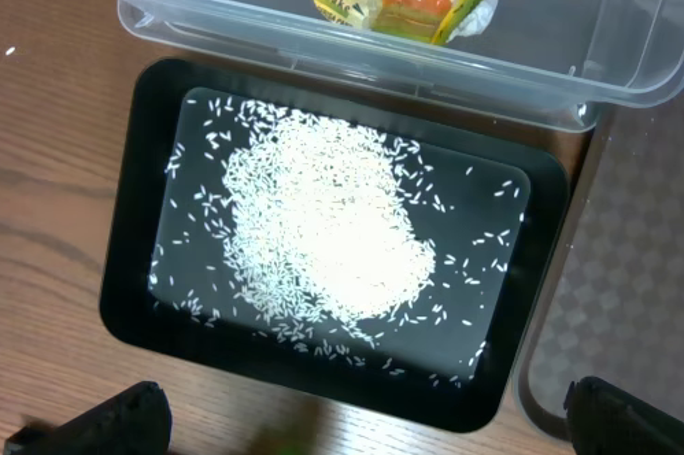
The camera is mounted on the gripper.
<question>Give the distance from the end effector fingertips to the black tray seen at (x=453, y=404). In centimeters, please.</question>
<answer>24.3</answer>
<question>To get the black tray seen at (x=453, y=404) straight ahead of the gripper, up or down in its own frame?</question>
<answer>down</answer>
